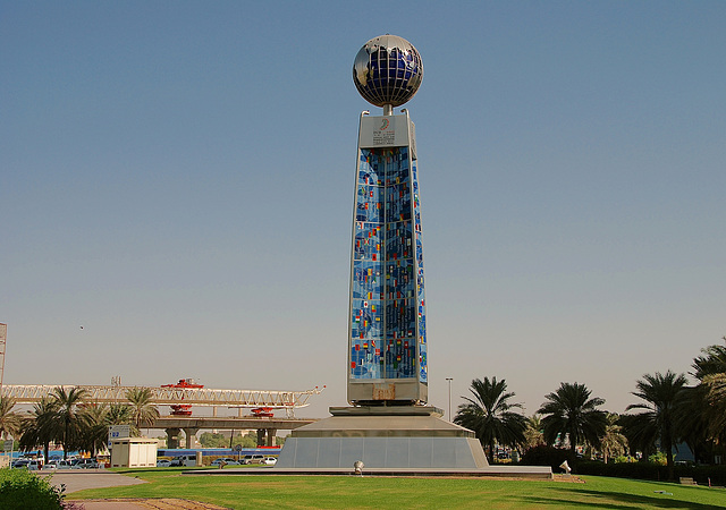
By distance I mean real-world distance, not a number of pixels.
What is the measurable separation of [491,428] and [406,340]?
64.5 ft

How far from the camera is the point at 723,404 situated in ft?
132

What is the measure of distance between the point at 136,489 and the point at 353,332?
24018 millimetres

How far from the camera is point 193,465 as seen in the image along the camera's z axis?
221 ft

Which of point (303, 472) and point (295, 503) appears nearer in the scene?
point (295, 503)

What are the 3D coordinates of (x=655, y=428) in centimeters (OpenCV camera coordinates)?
(2176, 1297, 5603)

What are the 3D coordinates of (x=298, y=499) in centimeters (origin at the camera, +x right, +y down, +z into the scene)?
(-215, 822, 2528)

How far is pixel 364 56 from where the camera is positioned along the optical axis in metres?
56.7

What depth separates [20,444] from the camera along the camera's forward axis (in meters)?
76.1

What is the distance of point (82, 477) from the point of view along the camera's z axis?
43969mm

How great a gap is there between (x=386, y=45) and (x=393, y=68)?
1757 millimetres

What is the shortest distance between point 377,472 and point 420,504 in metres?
17.4

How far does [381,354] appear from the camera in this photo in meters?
53.2

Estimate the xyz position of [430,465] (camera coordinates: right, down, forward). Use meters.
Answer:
(4.03, 12.57, 44.94)

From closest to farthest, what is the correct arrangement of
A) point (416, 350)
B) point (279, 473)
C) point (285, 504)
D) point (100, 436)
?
point (285, 504)
point (279, 473)
point (416, 350)
point (100, 436)

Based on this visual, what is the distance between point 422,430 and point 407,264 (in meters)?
12.4

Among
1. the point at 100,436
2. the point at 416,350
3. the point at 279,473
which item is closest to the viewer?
the point at 279,473

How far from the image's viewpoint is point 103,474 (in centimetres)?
4941

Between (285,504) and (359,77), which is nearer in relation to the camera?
(285,504)

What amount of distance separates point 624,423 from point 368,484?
32818 millimetres

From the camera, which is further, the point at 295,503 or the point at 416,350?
the point at 416,350

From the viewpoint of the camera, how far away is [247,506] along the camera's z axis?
22641 mm

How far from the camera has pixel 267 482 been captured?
114ft
